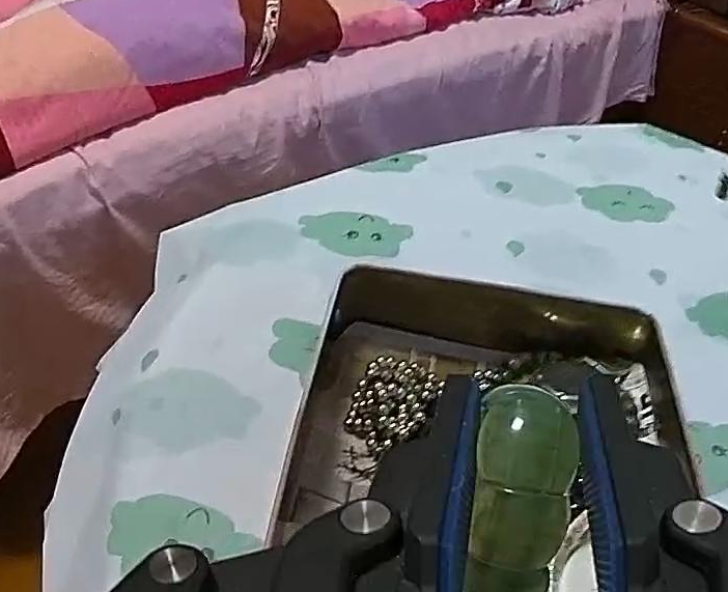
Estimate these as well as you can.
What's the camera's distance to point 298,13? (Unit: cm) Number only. 90.6
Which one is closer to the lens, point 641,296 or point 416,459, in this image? point 416,459
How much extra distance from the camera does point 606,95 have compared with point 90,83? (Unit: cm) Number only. 70.7
